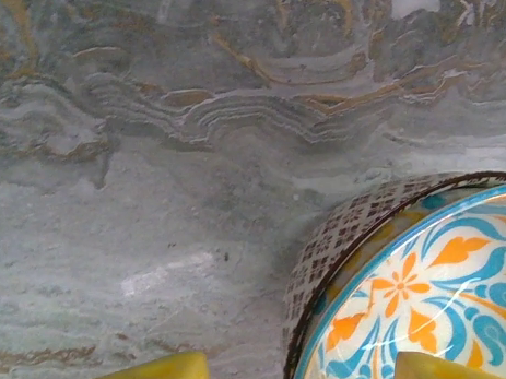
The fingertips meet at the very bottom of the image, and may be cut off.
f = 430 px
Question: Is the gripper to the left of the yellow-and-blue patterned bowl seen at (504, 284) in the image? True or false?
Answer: True.

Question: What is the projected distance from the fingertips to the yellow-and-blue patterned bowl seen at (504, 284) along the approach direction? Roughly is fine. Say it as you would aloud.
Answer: Eight centimetres.

